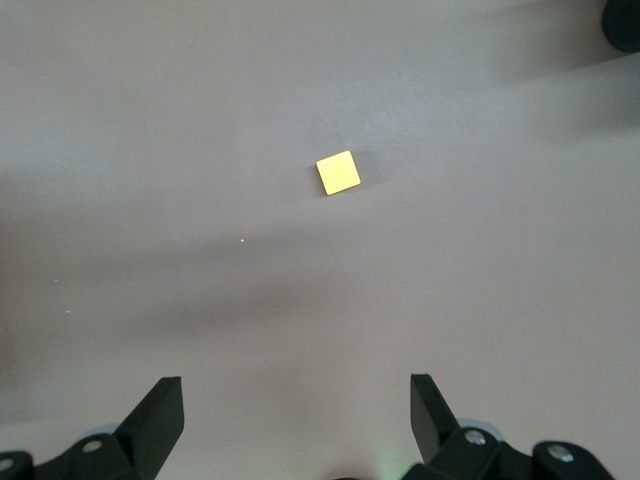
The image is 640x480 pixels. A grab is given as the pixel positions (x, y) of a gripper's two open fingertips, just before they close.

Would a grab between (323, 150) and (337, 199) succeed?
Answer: Yes

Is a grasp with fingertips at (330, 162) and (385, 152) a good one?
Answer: No

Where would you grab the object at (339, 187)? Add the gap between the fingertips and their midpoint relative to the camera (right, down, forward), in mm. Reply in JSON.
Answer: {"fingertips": [[315, 181], [360, 164]], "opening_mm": 68, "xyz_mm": [22, -99, 559]}

